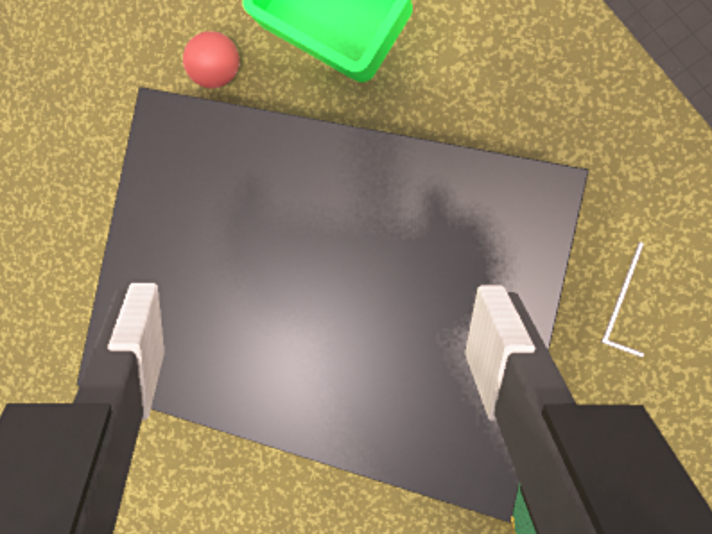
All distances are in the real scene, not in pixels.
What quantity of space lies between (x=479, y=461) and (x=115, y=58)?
1.237 ft

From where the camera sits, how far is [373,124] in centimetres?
43.8

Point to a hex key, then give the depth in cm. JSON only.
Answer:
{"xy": [617, 307], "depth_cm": 42.1}

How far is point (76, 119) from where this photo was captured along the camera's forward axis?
470 millimetres

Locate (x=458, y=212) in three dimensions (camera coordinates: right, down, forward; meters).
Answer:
(0.053, -0.030, 0.338)

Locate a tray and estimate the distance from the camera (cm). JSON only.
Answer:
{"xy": [329, 2], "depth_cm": 43.4}

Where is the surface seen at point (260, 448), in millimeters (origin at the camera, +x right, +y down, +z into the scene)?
(-69, 128, 464)

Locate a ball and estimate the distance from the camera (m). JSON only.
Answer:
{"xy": [210, 60], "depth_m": 0.413}

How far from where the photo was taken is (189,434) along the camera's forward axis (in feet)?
1.547

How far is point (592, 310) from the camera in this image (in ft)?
1.398

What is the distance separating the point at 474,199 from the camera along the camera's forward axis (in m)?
0.336

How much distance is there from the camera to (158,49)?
457 mm

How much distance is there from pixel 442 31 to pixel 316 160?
153 mm

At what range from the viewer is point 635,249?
42.0cm

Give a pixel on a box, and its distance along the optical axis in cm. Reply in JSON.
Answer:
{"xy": [334, 284], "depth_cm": 35.0}

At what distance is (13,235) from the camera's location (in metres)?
0.484

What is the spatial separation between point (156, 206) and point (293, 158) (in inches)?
3.41
